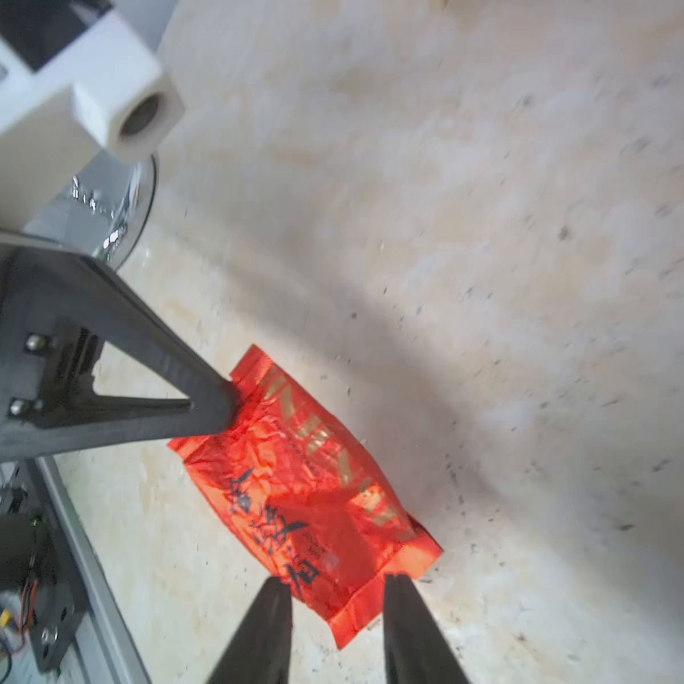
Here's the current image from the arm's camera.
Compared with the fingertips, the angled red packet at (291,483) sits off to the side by 1.7 centimetres left.
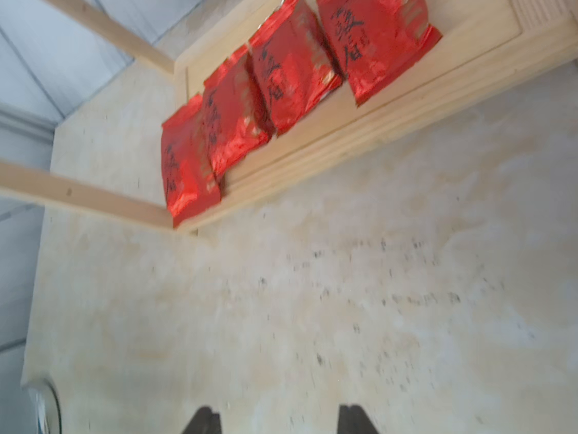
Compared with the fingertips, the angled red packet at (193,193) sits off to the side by 7.4 centimetres left.
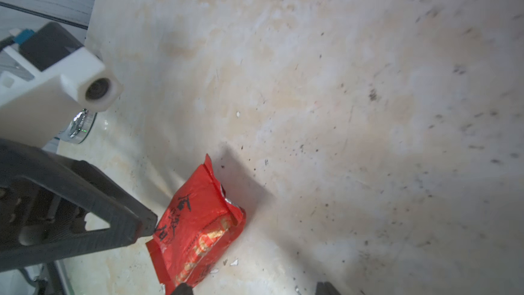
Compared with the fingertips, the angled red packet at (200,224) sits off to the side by 3.6 centimetres left.
